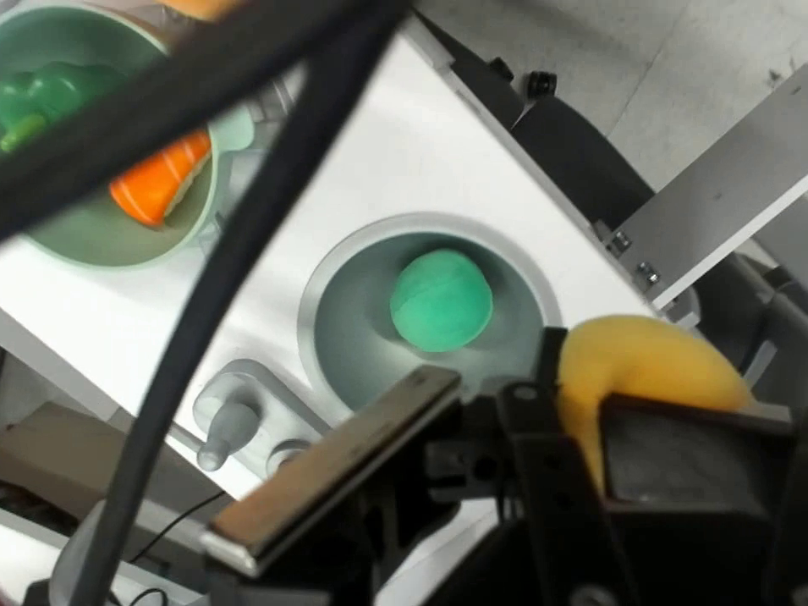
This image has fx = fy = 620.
Would the round green toy at (443, 299) make it through a 3 cm-wide passage?
Answer: no
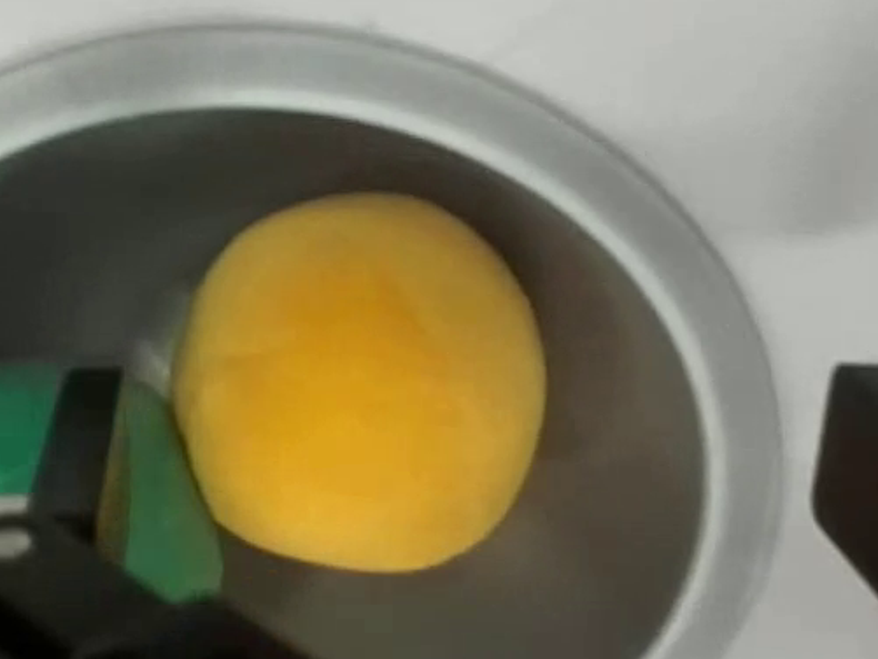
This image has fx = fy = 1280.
Would the yellow plushie make it through a 3.3 cm-wide passage?
Answer: no
